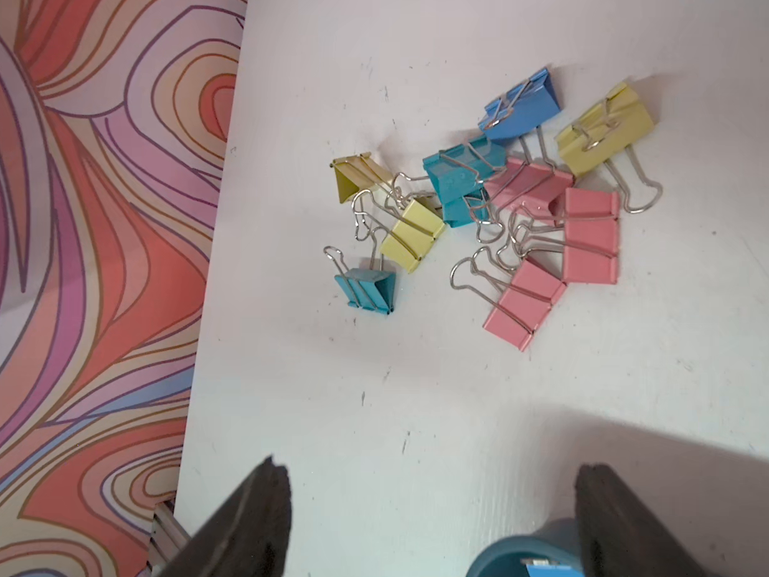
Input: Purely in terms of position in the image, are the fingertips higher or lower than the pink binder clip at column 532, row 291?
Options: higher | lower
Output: lower
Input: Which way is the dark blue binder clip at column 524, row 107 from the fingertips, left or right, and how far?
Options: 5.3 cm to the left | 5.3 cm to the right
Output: 5.3 cm to the right
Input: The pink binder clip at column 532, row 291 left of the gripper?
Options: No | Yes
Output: No
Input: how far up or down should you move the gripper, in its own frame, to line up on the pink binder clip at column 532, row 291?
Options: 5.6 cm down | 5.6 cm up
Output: 5.6 cm down
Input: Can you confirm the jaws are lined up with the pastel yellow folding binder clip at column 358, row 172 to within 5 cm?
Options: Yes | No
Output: No
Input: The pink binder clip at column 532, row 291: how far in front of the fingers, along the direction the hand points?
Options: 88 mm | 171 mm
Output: 171 mm
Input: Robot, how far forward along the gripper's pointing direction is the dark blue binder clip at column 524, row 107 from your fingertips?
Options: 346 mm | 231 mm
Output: 231 mm
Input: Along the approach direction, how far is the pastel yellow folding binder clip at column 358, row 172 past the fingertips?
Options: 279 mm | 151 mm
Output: 279 mm
